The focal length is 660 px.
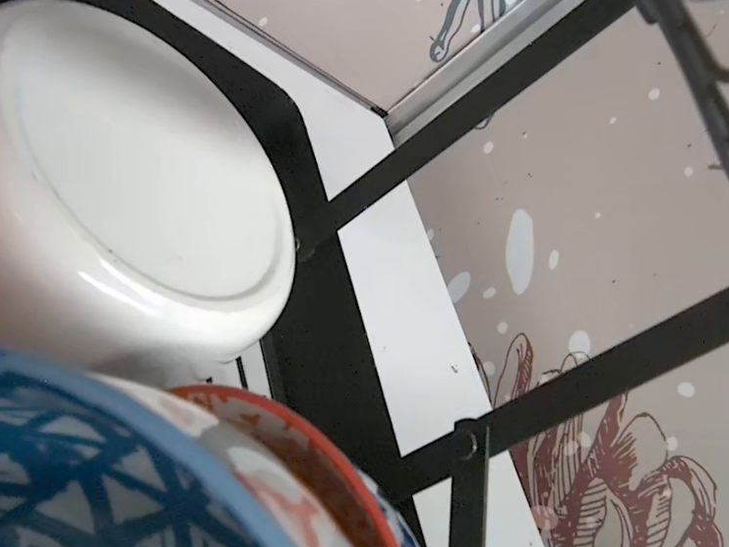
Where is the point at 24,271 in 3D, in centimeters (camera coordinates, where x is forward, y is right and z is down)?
(14.6, -7.1, 0.0)

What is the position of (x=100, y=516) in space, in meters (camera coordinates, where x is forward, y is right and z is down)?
(0.124, -0.049, 0.043)

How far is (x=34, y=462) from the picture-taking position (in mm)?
117

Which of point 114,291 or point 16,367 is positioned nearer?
point 16,367

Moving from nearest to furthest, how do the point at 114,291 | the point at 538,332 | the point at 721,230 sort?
1. the point at 114,291
2. the point at 721,230
3. the point at 538,332

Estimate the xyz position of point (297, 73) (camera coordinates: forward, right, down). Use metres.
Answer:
(0.475, -0.044, -0.128)

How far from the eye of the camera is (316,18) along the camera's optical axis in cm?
49.9

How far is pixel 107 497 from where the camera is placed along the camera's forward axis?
0.123 m

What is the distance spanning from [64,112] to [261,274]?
0.063 m

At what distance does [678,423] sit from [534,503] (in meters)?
0.127

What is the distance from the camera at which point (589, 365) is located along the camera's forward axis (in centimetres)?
18.3

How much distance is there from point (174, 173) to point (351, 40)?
371 millimetres

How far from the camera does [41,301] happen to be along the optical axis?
148mm

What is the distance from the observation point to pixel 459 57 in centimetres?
57.5

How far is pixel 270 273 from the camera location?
201 millimetres

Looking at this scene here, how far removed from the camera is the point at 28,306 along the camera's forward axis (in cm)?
15.0

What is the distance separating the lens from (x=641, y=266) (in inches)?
19.07

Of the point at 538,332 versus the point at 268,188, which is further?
the point at 538,332

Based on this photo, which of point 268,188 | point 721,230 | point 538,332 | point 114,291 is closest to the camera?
point 114,291

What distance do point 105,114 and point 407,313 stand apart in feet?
0.900

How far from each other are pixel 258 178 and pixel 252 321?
0.174ft

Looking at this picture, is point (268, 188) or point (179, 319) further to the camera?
point (268, 188)

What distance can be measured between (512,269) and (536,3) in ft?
0.653
